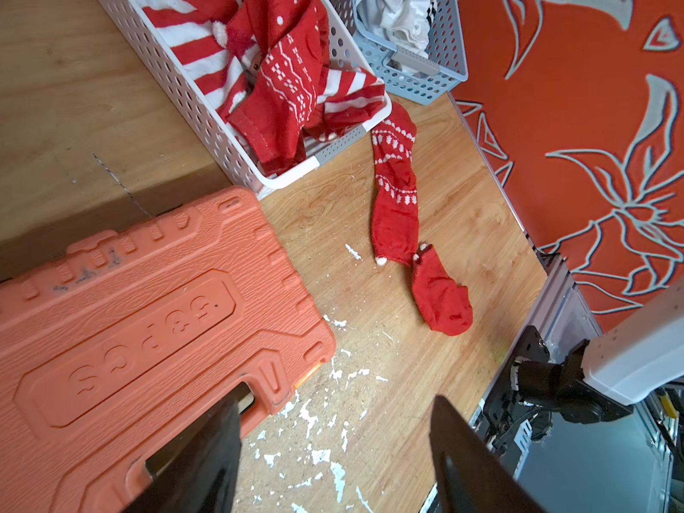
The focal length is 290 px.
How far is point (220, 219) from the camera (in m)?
0.261
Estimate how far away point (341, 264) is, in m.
0.376
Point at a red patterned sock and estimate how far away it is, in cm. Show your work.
Pixel: (395, 225)
Edges: (394, 102), (395, 261)
Apparent span = √((395 − 394)² + (261 − 102)²) = 159 px
Real span ≈ 25.1 cm
Depth = focal length × real span / apparent span = 290 × 25.1 / 159 = 45.8 cm
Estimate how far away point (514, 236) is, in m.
0.575
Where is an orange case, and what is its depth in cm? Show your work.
Pixel: (70, 367)
Edges: (45, 266), (145, 459)
Apparent span = √((145 − 45)² + (459 − 266)²) = 217 px
Real span ≈ 14.5 cm
Depth = focal length × real span / apparent span = 290 × 14.5 / 217 = 19.4 cm
